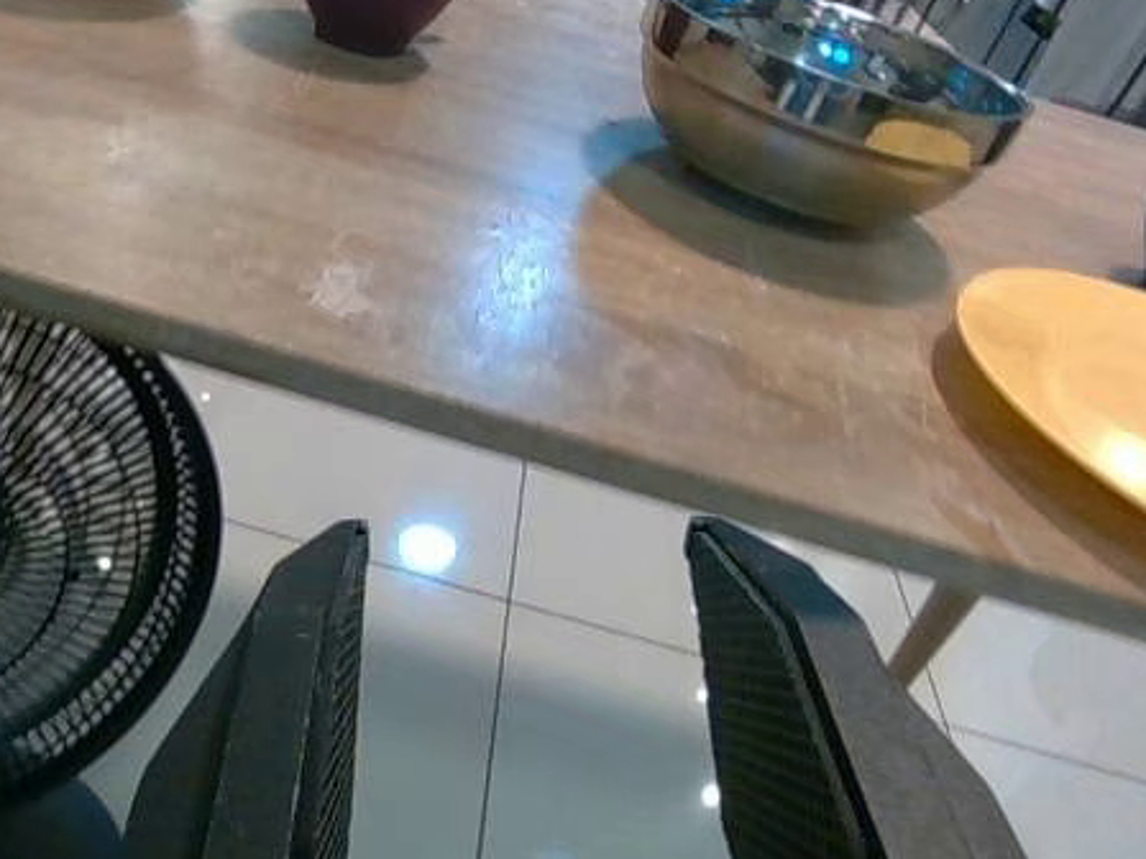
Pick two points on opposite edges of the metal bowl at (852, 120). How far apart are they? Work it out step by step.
True size: about 14.1 cm
Endpoints: (646, 44), (982, 168)
Apparent size = sqrt((982 - 646)^2 + (168 - 44)^2) = 358 px
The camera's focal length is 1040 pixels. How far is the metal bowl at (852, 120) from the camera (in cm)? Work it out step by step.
Distance = focal length * true size / apparent size = 1040 * 14.1 / 358 = 41.0 cm
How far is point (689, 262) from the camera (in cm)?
39.2
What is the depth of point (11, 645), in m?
0.511
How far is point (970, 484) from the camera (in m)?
0.307
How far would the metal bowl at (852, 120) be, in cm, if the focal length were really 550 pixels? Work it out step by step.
Distance = focal length * true size / apparent size = 550 * 14.1 / 358 = 21.7 cm
